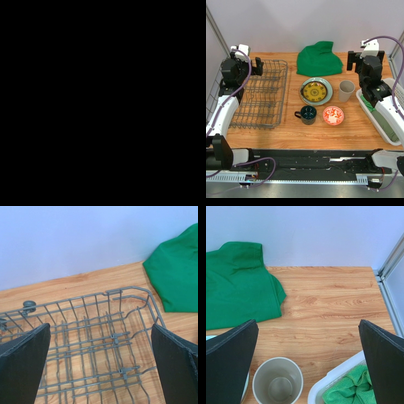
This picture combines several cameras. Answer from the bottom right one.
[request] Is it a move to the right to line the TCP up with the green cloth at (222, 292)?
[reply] No.
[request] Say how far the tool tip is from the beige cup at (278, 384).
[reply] 33.1 centimetres.
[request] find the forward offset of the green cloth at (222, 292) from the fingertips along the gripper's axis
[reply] 26.0 centimetres.
